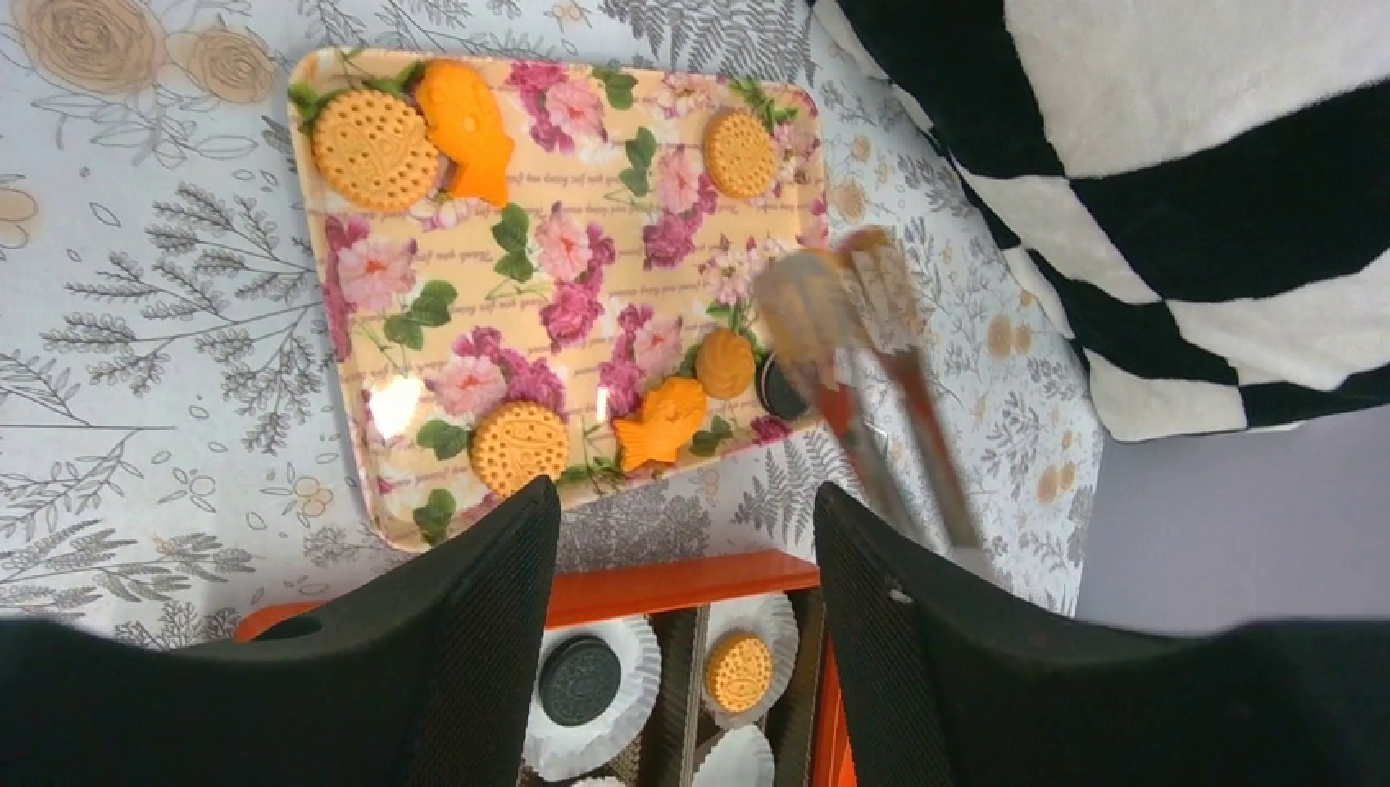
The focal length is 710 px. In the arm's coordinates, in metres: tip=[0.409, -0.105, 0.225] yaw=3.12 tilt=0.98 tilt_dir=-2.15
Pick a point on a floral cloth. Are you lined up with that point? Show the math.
Floral cloth: at (181, 509)
Where the gripper would land if lowered vertically: (398, 409)
Offset right in the image ~ -0.081 m
Offset up in the image ~ -0.035 m
Image right, in the arm's axes = (cos(yaw), sin(yaw)) = (cos(3.12), sin(3.12)) = (-1.000, 0.022)
Image up, in the arm's axes = (-sin(yaw), cos(yaw)) = (-0.022, -1.000)
Move = offset right * image right + offset up * image up = -0.081 * (-1.000, 0.022) + (-0.035) * (-0.022, -1.000) = (0.082, 0.033) m
New position = tip + move = (0.409, -0.105) + (0.082, 0.033) = (0.491, -0.072) m
Length of the move = sqrt(0.082**2 + 0.033**2) = 0.088 m
Lined up (within 0.02 m)? 0.088 >= 0.02, so no
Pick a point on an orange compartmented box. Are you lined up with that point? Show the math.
Orange compartmented box: at (667, 594)
Where the gripper would land if lowered vertically: (398, 409)
Offset right in the image ~ 0.119 m
Offset up in the image ~ -0.099 m
Image right, in the arm's axes = (cos(yaw), sin(yaw)) = (cos(3.12), sin(3.12)) = (-1.000, 0.022)
Image up, in the arm's axes = (-sin(yaw), cos(yaw)) = (-0.022, -1.000)
Move = offset right * image right + offset up * image up = 0.119 * (-1.000, 0.022) + (-0.099) * (-0.022, -1.000) = (-0.117, 0.102) m
New position = tip + move = (0.409, -0.105) + (-0.117, 0.102) = (0.292, -0.003) m
Length of the move = sqrt((-0.117)**2 + 0.102**2) = 0.155 m
Lined up (within 0.02 m)? 0.155 >= 0.02, so no
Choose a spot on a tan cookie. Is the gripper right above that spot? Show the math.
Tan cookie: at (374, 148)
Where the gripper would land if lowered vertically: (398, 409)
Offset right in the image ~ -0.009 m
Offset up in the image ~ 0.110 m
Image right, in the arm's axes = (cos(yaw), sin(yaw)) = (cos(3.12), sin(3.12)) = (-1.000, 0.022)
Image up, in the arm's axes = (-sin(yaw), cos(yaw)) = (-0.022, -1.000)
Move = offset right * image right + offset up * image up = -0.009 * (-1.000, 0.022) + 0.110 * (-0.022, -1.000) = (0.007, -0.110) m
New position = tip + move = (0.409, -0.105) + (0.007, -0.110) = (0.416, -0.215) m
Length of the move = sqrt(0.007**2 + (-0.110)**2) = 0.110 m
Lined up (within 0.02 m)? 0.110 >= 0.02, so no
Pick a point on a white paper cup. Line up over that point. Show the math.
White paper cup: at (563, 750)
Where the gripper would land if lowered vertically: (398, 409)
Offset right in the image ~ 0.076 m
Offset up in the image ~ -0.187 m
Image right, in the arm's axes = (cos(yaw), sin(yaw)) = (cos(3.12), sin(3.12)) = (-1.000, 0.022)
Image up, in the arm's axes = (-sin(yaw), cos(yaw)) = (-0.022, -1.000)
Move = offset right * image right + offset up * image up = 0.076 * (-1.000, 0.022) + (-0.187) * (-0.022, -1.000) = (-0.072, 0.189) m
New position = tip + move = (0.409, -0.105) + (-0.072, 0.189) = (0.337, 0.084) m
Length of the move = sqrt((-0.072)**2 + 0.189**2) = 0.202 m
Lined up before the move (within 0.02 m)? 0.202 >= 0.02, so no
